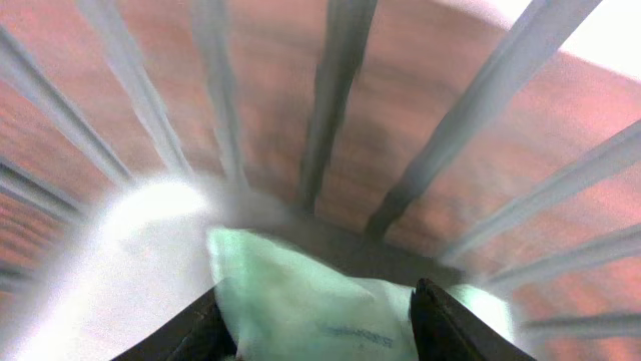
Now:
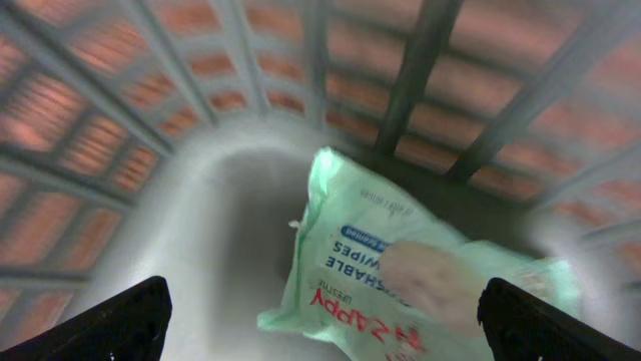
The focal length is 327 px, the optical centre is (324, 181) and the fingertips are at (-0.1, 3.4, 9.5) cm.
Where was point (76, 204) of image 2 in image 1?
out of view
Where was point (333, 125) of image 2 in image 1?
[251, 183]
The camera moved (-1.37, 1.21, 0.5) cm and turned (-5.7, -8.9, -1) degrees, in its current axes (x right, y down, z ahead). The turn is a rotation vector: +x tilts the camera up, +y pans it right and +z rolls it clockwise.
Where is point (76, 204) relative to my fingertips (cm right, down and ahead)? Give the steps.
Same point in image 1: out of view, so can't triangulate
Depth ≈ 12.0 cm
Right of the camera = (x - centre x) * depth / focal length = (76 - 324) * 12.0 / 327 = -9.1 cm
Down from the camera = (y - centre y) * depth / focal length = (204 - 181) * 12.0 / 327 = 0.8 cm
Offset = (right, down, depth) - fingertips = (-9.1, 0.8, 12.0) - (-0.1, 3.4, 9.5) = (-9.0, -2.6, 2.5) cm
If I closed now, would that point be between the fingertips? no
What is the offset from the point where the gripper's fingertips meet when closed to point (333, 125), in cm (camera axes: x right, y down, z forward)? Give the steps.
Same point in image 1: (251, 183)
Lens distortion: small
Without the rotation = (251, 183) rotated by (5.7, 8.9, 1) degrees = (303, 150)
Shift in x = 303 - 333 = -30 px
Pixels from centre = 303 - 324 = -21 px
Depth = (focal length * move right - pixels from centre * move ahead) / shift = (327 * (-1.37) - (-21) * 0.5) / (-30) = (-447.99 - (-10.5)) / (-30) = -437.49 / (-30) = 14.6 cm
Right of the camera = (x - centre x) * depth / focal length = (333 - 324) * 14.6 / 327 = 0.4 cm
Down from the camera = (y - centre y) * depth / focal length = (125 - 181) * 14.6 / 327 = -2.5 cm
Offset = (right, down, depth) - fingertips = (0.4, -2.5, 14.6) - (-0.1, 3.4, 9.5) = (0.5, -5.9, 5.1) cm
If I closed now, would that point be between the fingertips? no
